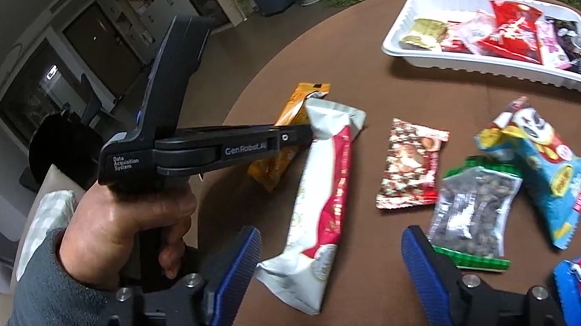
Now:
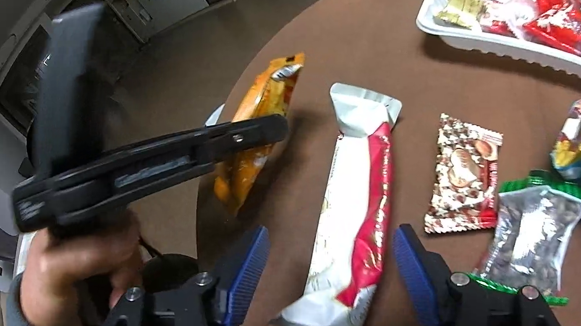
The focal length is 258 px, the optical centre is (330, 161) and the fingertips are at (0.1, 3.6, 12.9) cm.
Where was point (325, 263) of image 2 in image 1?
[299, 234]
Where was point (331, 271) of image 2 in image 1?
[302, 238]
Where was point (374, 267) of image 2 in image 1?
[333, 230]
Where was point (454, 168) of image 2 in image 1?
[401, 159]
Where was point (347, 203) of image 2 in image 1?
[316, 186]
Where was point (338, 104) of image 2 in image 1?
[312, 114]
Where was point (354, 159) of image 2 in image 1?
[323, 155]
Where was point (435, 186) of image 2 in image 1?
[385, 172]
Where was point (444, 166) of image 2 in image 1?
[393, 157]
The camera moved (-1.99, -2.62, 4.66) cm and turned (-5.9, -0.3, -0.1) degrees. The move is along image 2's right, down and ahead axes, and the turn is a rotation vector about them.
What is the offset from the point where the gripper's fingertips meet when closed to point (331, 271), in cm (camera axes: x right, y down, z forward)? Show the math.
Same point in image 1: (302, 238)
Lens distortion: too large to triangulate
Depth by eye ≈ 13.4 cm
Right of the camera ≈ 0.1 cm
Down from the camera ≈ 6.1 cm
From the fingertips = (right, down, depth) - fingertips = (0.1, 6.1, 13.4) - (0.1, 3.6, 12.9) = (0.0, 2.5, 0.5) cm
Between the fingers? no
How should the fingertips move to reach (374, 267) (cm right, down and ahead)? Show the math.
Same point in image 1: (333, 230)
Lens distortion: too large to triangulate
Depth by eye ≈ 12.7 cm
Right of the camera ≈ 2.4 cm
Down from the camera ≈ 5.6 cm
From the fingertips = (right, down, depth) - fingertips = (2.4, 5.6, 12.7) - (0.1, 3.6, 12.9) = (2.3, 2.0, -0.2) cm
Between the fingers? no
